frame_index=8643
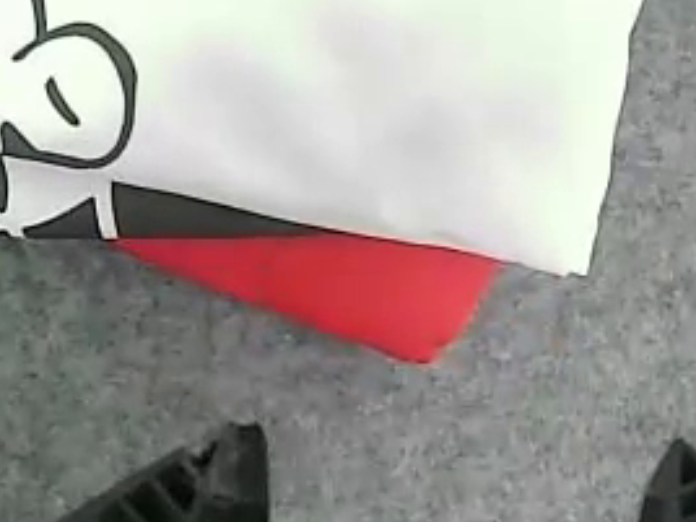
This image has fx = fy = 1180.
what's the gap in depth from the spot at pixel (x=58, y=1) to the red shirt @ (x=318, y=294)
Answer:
46 mm.
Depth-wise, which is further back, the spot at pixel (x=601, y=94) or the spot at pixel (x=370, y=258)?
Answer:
The spot at pixel (x=370, y=258).
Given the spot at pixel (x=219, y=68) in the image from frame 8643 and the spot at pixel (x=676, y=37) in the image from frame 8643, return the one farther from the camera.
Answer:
The spot at pixel (x=676, y=37) in the image from frame 8643.
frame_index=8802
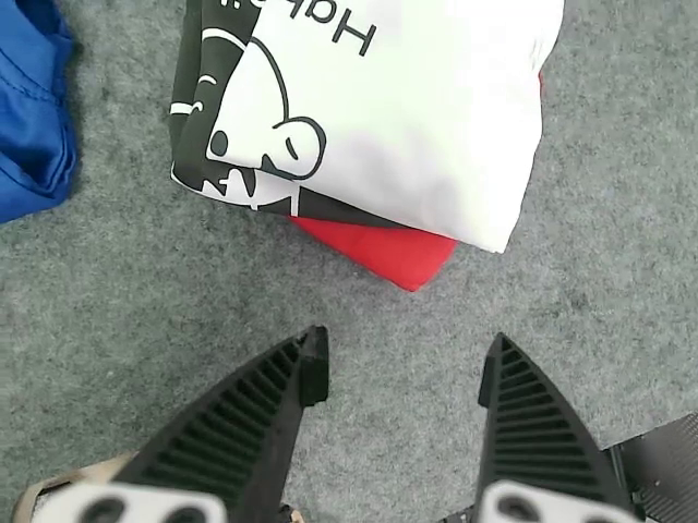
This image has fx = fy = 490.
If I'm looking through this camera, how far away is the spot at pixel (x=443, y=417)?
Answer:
293 mm.
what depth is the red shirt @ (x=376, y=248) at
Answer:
256 mm.
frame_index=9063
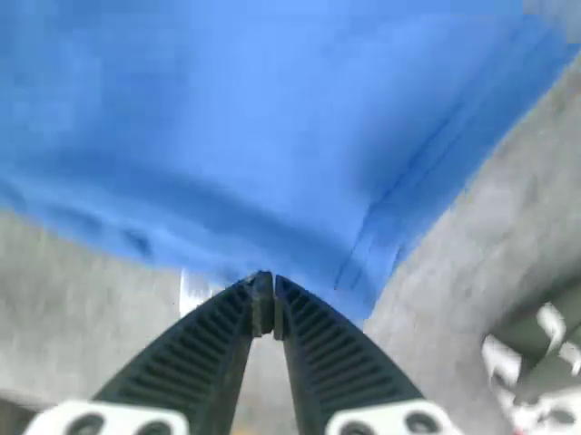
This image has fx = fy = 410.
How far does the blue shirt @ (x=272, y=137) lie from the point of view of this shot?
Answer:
180 mm.
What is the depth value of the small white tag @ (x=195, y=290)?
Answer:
220 mm.
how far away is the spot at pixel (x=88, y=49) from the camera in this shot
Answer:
170 mm.
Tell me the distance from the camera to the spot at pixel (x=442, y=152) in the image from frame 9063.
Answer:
181 mm.
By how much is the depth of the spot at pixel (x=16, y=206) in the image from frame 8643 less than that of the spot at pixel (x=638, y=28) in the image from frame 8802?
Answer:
94 mm.
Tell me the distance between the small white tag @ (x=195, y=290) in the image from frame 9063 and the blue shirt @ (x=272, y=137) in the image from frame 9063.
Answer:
95 mm.
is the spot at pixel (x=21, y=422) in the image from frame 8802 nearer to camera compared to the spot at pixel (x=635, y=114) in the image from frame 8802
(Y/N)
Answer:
Y.
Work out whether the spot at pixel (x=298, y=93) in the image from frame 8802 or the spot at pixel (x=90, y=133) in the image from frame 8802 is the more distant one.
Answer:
The spot at pixel (x=90, y=133) in the image from frame 8802.
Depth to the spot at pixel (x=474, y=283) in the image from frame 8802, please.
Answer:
300 mm.
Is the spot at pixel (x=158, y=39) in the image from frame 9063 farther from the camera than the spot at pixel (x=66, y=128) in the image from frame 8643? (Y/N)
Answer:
N.
